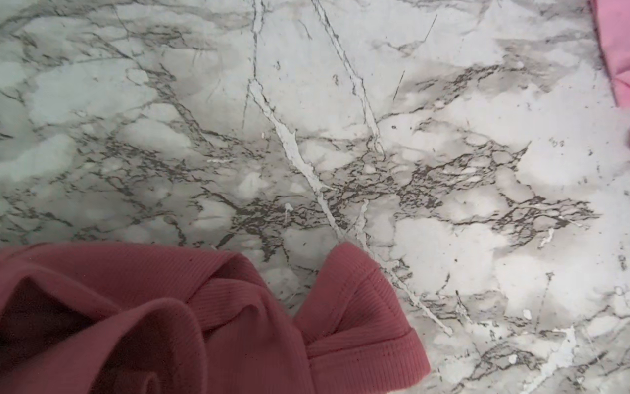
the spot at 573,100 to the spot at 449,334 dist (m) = 0.166
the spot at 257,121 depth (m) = 0.195
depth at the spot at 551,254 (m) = 0.166
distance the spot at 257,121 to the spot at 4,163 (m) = 0.119
